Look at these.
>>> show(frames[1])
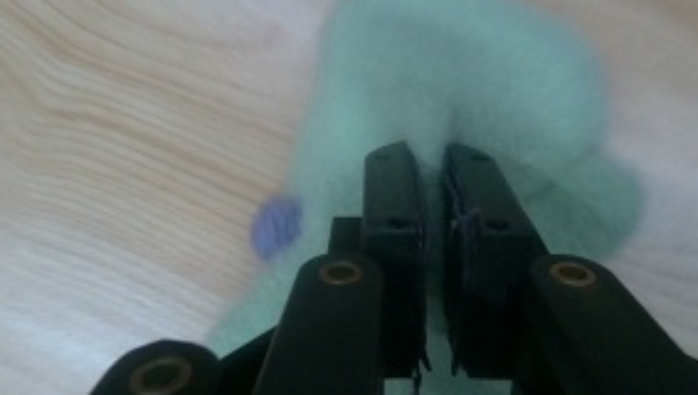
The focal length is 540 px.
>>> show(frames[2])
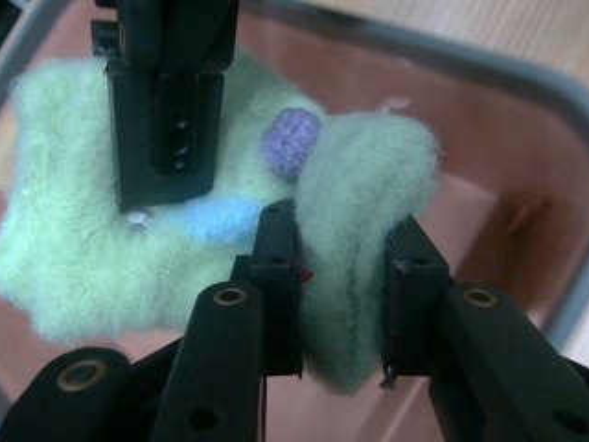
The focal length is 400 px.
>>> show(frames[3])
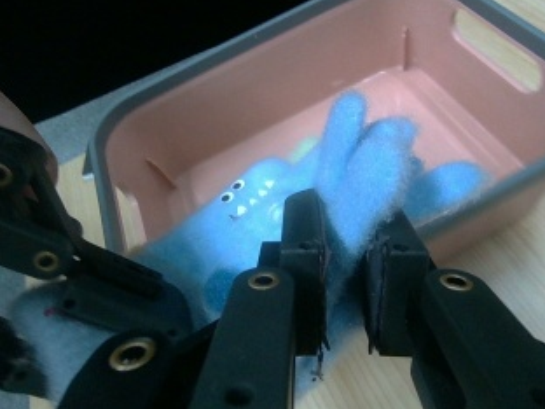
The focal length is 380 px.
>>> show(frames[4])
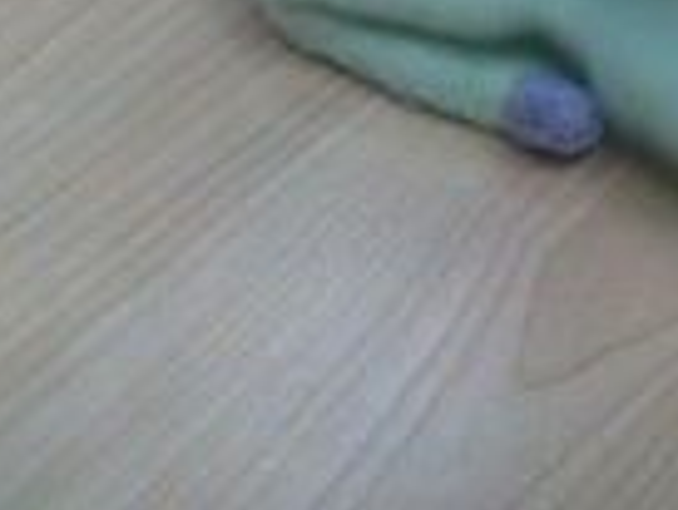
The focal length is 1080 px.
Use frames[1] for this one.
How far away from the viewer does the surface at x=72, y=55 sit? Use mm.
150

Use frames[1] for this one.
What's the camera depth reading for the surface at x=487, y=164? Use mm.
97

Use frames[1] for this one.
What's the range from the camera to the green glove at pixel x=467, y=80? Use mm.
120

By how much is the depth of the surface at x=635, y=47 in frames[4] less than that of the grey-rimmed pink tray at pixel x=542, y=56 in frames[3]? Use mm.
28

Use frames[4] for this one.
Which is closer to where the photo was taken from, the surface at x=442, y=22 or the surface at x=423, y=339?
surface at x=423, y=339

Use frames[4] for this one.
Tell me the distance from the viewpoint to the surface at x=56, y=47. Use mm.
203

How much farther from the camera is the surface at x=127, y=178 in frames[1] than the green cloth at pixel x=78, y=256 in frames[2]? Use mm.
51

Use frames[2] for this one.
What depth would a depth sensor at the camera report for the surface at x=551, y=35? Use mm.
195

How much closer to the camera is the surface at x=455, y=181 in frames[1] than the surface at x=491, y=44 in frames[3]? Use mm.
223

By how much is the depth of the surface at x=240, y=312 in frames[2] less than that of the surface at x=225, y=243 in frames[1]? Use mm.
72

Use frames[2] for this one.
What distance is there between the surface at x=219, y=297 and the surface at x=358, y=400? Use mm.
136

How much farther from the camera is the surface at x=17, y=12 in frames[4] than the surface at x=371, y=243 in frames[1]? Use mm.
134

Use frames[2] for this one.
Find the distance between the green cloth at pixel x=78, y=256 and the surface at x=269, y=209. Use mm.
46

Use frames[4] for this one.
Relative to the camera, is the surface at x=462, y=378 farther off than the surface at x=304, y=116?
no

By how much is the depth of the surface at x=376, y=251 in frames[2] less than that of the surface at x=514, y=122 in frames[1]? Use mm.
32

